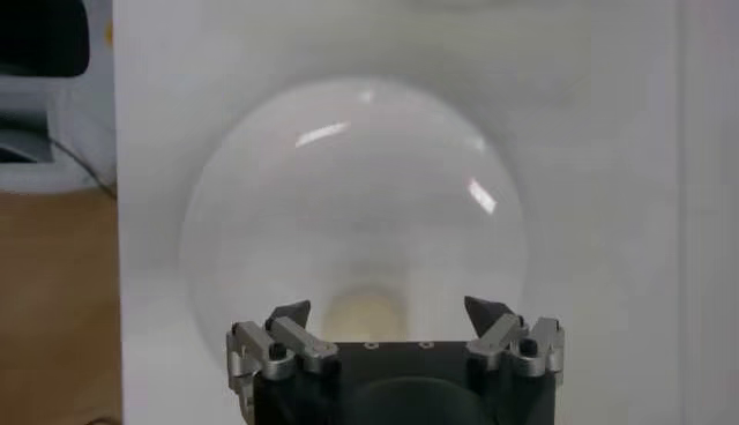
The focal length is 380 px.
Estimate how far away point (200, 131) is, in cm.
33.6
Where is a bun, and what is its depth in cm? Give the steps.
Position in the image: (366, 315)
Edge pixels: (325, 314), (405, 314)
Size in the image = 405 - 325 = 80 px
Physical size ≈ 7.8 cm
Depth = focal length · physical size / size in the image = 380 · 7.8 / 80 = 37.0 cm
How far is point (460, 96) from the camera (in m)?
0.383
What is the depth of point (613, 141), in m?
0.419
